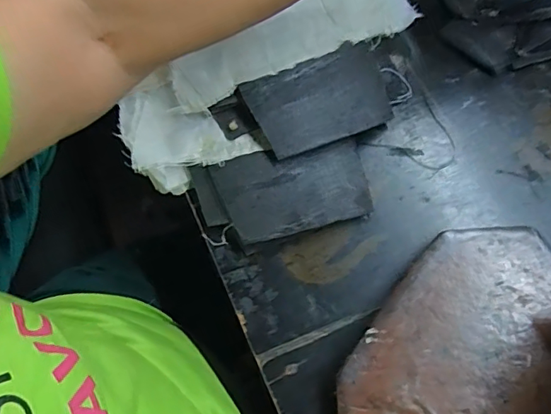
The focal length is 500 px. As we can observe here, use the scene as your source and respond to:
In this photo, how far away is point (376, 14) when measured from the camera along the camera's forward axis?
15.08 inches

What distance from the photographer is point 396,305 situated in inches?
13.42

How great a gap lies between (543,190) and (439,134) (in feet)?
0.286

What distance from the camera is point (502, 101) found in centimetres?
39.5

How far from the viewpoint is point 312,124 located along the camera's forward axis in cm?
35.8

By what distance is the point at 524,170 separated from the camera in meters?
0.378

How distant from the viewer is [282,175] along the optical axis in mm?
365

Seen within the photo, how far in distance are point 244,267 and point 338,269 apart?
0.233 ft

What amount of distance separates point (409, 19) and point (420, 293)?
215 millimetres

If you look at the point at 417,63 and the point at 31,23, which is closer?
the point at 31,23

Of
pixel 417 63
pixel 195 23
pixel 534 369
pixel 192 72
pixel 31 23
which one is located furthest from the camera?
pixel 417 63

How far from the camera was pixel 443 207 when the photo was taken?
377 mm

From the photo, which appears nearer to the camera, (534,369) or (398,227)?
(534,369)

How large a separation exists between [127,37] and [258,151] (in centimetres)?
12.8

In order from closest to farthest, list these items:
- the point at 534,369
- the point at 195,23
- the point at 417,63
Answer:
the point at 195,23 < the point at 534,369 < the point at 417,63

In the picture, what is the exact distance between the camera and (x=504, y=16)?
1.321 ft

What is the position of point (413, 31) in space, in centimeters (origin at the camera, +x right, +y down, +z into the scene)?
(11.4, -14.5, 41.1)

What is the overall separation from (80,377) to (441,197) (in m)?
0.275

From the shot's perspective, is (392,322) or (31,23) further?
(392,322)

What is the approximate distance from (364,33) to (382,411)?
27.2 cm

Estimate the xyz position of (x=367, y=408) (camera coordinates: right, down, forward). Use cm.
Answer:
(5.9, 13.1, 32.2)

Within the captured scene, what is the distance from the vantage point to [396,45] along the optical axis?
16.15 inches

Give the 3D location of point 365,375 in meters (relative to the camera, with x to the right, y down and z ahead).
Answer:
(0.059, 0.111, 0.328)
